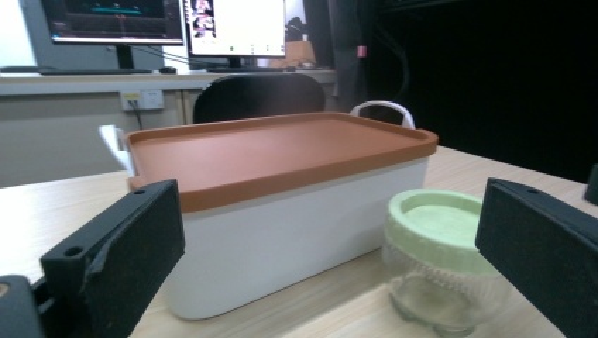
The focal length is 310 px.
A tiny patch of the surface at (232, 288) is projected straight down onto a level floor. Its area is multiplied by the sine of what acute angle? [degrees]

4 degrees.

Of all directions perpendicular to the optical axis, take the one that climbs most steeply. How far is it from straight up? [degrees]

19 degrees.

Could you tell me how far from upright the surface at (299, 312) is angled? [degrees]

90 degrees.

